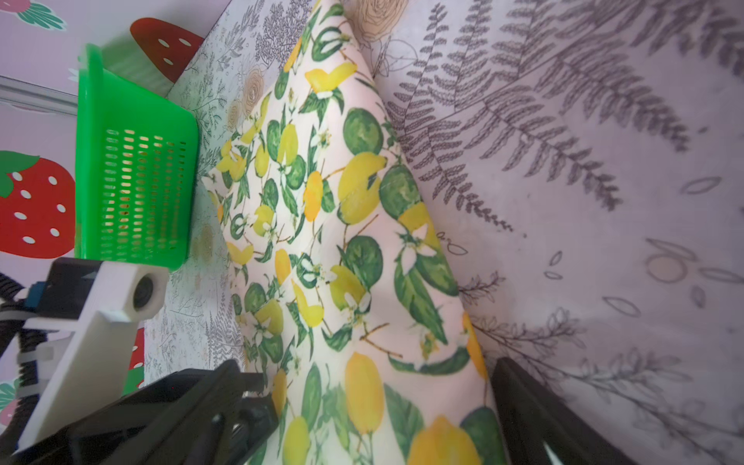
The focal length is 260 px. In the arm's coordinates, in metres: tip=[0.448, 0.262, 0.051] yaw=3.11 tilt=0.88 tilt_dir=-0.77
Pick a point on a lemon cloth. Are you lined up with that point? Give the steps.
Lemon cloth: at (352, 318)
Going straight down, the gripper lands at: (378, 371)
Offset right in the image ≈ -0.016 m
Offset up in the image ≈ 0.015 m
Image right, in the arm's axes = (cos(yaw), sin(yaw)) = (cos(3.11), sin(3.11)) = (-1.000, 0.032)
Image up, in the arm's axes = (-sin(yaw), cos(yaw)) = (-0.032, -1.000)
Move = offset right × image right + offset up × image up = -0.016 × (-1.000, 0.032) + 0.015 × (-0.032, -1.000) = (0.016, -0.016) m
New position = tip + move = (0.448, 0.262) + (0.016, -0.016) = (0.464, 0.246) m
Distance to move = √(0.016² + (-0.016)²) = 0.023 m
Lined up (within 0.02 m)? 0.023 ≥ 0.02, so no
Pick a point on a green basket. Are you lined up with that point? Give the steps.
Green basket: at (138, 134)
Going straight down, the gripper lands at: (378, 371)
Offset right in the image ≈ -0.289 m
Offset up in the image ≈ 0.153 m
Image right, in the arm's axes = (cos(yaw), sin(yaw)) = (cos(3.11), sin(3.11)) = (-1.000, 0.032)
Image up, in the arm's axes = (-sin(yaw), cos(yaw)) = (-0.032, -1.000)
Move = offset right × image right + offset up × image up = -0.289 × (-1.000, 0.032) + 0.153 × (-0.032, -1.000) = (0.284, -0.162) m
New position = tip + move = (0.448, 0.262) + (0.284, -0.162) = (0.732, 0.100) m
Distance to move = √(0.284² + (-0.162)²) = 0.327 m
Lined up (within 0.02 m)? 0.327 ≥ 0.02, so no
